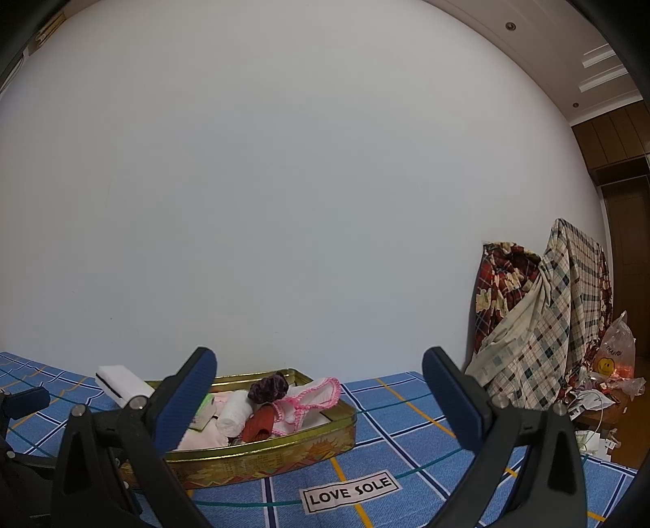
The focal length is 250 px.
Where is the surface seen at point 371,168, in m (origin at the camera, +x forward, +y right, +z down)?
(0.482, 0.106, -0.228)

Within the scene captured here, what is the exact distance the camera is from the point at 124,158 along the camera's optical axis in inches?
13.40

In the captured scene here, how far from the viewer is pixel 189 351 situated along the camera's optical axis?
15.52 inches

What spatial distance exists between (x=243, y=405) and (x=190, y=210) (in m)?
0.336

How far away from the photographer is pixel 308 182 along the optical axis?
17.61 inches

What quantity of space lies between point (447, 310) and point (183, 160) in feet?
2.209

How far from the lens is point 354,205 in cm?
47.5

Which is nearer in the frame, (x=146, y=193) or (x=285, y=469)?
(x=285, y=469)

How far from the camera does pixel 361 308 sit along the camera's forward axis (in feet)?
1.592

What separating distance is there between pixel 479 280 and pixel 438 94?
1.861 ft

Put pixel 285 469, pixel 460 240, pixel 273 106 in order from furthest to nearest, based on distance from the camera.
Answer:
1. pixel 460 240
2. pixel 273 106
3. pixel 285 469

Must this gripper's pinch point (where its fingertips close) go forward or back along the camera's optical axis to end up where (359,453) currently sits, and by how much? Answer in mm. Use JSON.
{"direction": "forward", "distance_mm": 106}

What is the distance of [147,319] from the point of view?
0.370 m

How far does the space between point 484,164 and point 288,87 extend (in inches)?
23.69

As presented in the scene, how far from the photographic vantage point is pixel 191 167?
38.5cm

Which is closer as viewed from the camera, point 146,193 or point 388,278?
point 146,193

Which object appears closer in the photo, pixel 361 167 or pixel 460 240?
pixel 361 167

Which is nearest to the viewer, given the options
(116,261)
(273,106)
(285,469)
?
(285,469)

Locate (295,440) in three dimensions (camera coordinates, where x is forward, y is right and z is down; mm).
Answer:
(206, -25, 163)

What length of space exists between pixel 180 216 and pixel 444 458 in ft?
1.765

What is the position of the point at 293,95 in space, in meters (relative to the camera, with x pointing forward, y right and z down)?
(0.422, -0.060, -0.386)

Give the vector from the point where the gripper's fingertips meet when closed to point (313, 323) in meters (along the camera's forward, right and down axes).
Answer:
(0.330, -0.016, 0.053)

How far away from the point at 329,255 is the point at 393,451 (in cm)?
34.7

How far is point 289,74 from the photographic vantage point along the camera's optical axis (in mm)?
415

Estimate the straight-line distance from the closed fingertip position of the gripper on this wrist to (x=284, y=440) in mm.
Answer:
148

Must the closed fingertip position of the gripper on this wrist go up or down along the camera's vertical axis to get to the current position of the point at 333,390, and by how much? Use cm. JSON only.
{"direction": "down", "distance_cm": 11.0}

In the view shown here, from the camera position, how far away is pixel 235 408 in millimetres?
249
